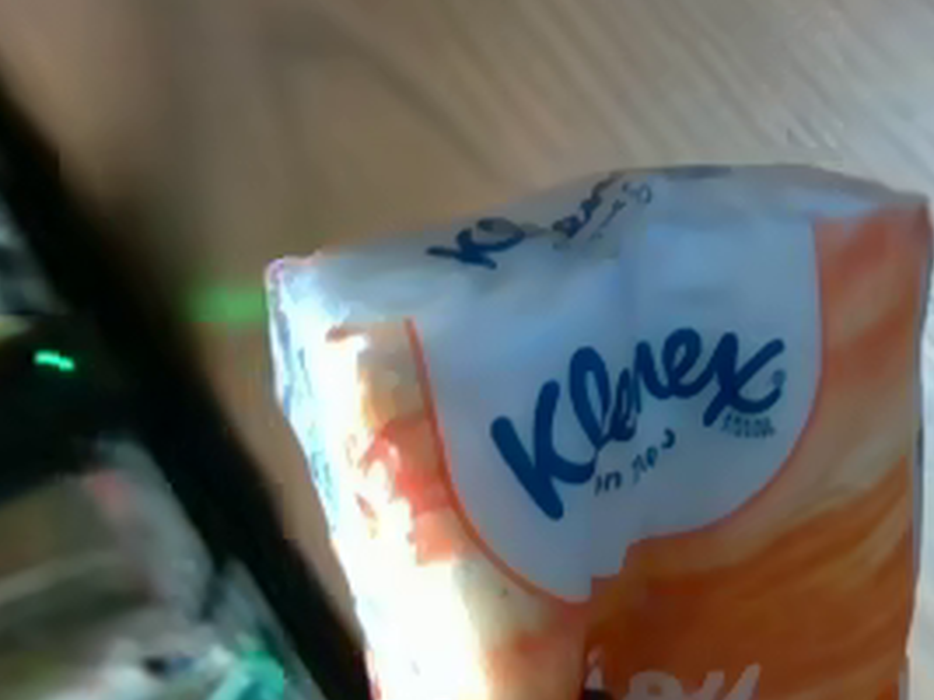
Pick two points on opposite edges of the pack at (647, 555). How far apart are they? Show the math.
Real size ≈ 4.9 cm
Opposite edges: (335, 540), (915, 568)
Size in pixels = √((915 - 335)² + (568 - 540)²) = 581 px
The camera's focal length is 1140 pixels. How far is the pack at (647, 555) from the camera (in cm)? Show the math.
Distance = focal length · real size / size in pixels = 1140 · 4.9 / 581 = 9.6 cm
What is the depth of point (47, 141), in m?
0.464
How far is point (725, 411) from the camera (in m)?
0.089
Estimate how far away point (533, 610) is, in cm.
8.5
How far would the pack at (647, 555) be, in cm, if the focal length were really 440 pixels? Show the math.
Distance = focal length · real size / size in pixels = 440 · 4.9 / 581 = 3.7 cm
